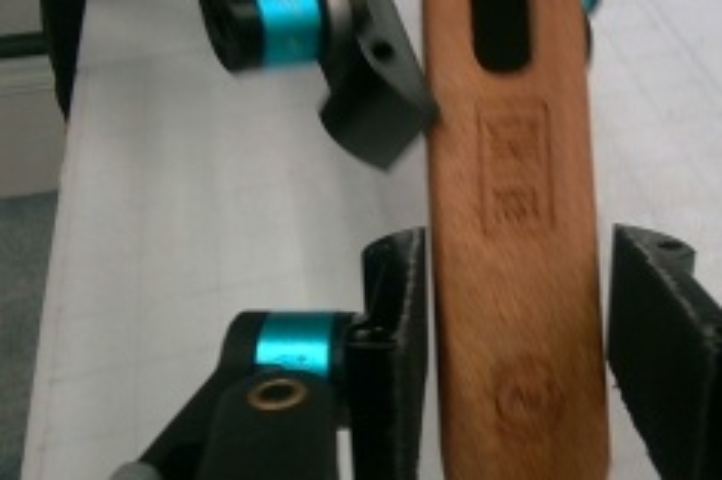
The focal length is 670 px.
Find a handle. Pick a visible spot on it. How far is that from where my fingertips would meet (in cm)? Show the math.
Where the fingertips would meet: pixel (506, 296), depth ≈ 11.2 cm
Handle: pixel (512, 212), depth ≈ 8.8 cm
Forward = object depth - fingertip depth = 8.8 - 11.2 = -2.4 cm
Right of the fingertips ≈ -0.1 cm
Down from the fingertips ≈ -1.3 cm
Distance = √(forward² + right² + down²) = √((-2.4)² + (-0.1)² + (-1.3)²) = 2.7 cm
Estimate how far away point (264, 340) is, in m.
0.073
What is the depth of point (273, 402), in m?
0.064
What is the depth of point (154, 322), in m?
0.196
